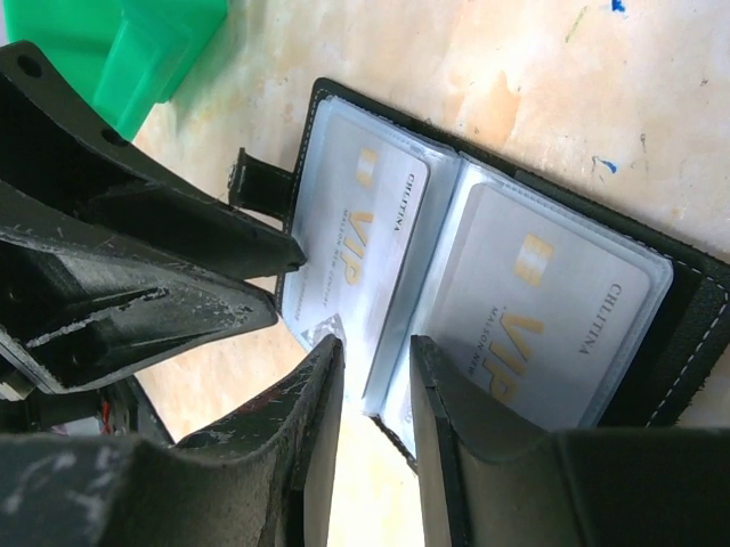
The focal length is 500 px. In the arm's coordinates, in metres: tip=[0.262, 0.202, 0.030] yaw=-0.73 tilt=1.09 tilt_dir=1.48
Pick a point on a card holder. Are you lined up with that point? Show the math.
Card holder: pixel (708, 301)
Where the gripper would land if it went straight down: (397, 341)
Offset right in the picture ≈ 0.083 m
Offset up in the picture ≈ 0.020 m
Picture right, in the arm's axes = (cos(yaw), sin(yaw)) = (cos(-0.73), sin(-0.73)) = (0.745, -0.667)
Picture up, in the arm's axes = (-sin(yaw), cos(yaw)) = (0.667, 0.745)
Move = offset right × picture right + offset up × picture up = 0.083 × (0.745, -0.667) + 0.020 × (0.667, 0.745) = (0.075, -0.040) m
Target = tip + move = (0.262, 0.202) + (0.075, -0.040) = (0.337, 0.162) m
Length of the move = √(0.075² + (-0.040)²) = 0.085 m
Lined up (within 0.02 m)? 0.085 ≥ 0.02, so no
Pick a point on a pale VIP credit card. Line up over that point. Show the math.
Pale VIP credit card: pixel (365, 177)
Where the gripper would land if it went straight down: (397, 341)
Offset right in the picture ≈ -0.013 m
Offset up in the picture ≈ 0.050 m
Picture right, in the arm's axes = (cos(yaw), sin(yaw)) = (cos(-0.73), sin(-0.73)) = (0.745, -0.667)
Picture up, in the arm's axes = (-sin(yaw), cos(yaw)) = (0.667, 0.745)
Move = offset right × picture right + offset up × picture up = -0.013 × (0.745, -0.667) + 0.050 × (0.667, 0.745) = (0.024, 0.046) m
Target = tip + move = (0.262, 0.202) + (0.024, 0.046) = (0.286, 0.248) m
Length of the move = √(0.024² + 0.046²) = 0.052 m
Already lined up (within 0.02 m)? 0.052 ≥ 0.02, so no
